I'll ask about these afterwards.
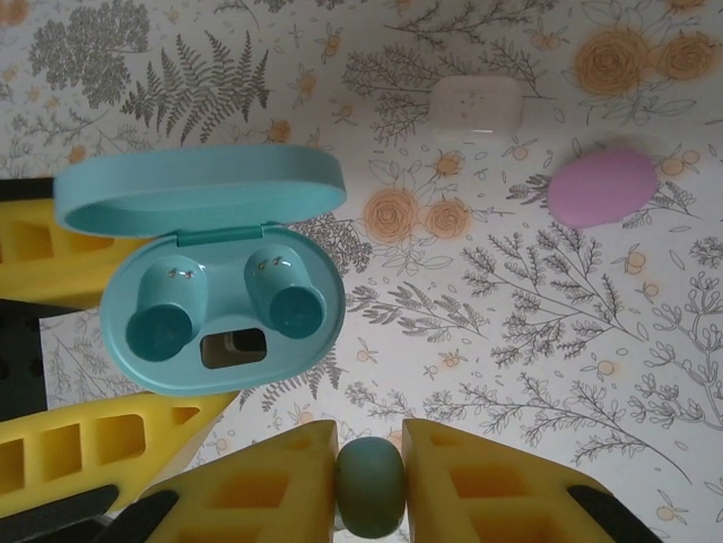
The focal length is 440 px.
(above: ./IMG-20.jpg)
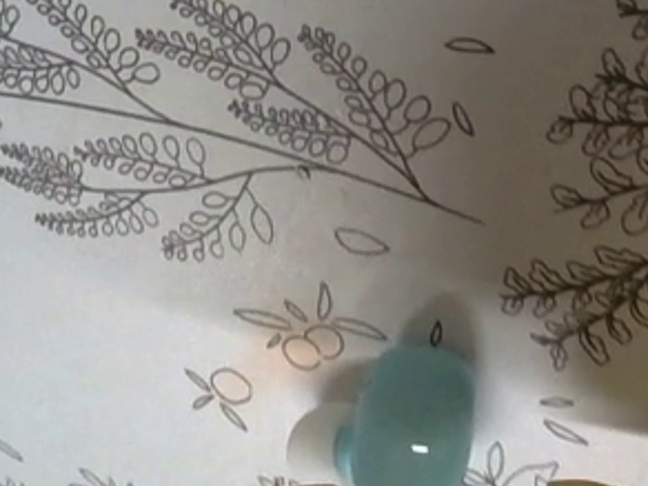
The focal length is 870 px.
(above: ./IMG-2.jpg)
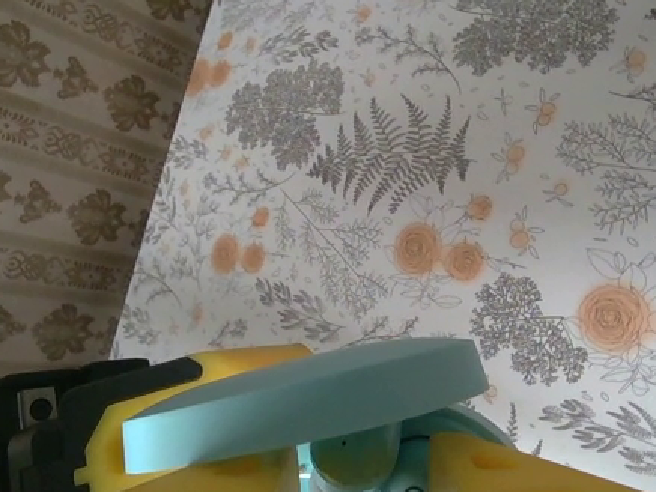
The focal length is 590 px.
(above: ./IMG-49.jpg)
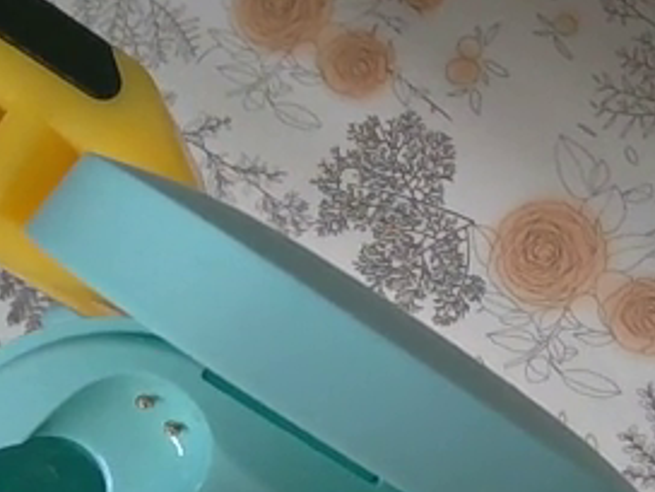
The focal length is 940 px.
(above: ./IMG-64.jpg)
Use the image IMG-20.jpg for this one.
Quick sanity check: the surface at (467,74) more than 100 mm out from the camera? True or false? True
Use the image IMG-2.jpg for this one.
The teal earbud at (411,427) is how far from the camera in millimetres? Approximately 100 mm
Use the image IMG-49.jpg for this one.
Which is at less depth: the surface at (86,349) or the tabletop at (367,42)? The tabletop at (367,42)
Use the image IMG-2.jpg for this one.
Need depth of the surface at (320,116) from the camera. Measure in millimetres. Approximately 98 mm
